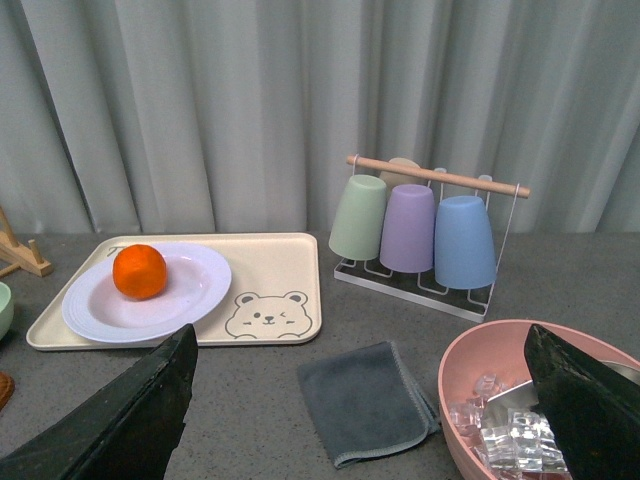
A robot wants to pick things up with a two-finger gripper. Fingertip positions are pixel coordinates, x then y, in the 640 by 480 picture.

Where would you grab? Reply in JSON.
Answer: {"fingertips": [[111, 285], [167, 258]]}

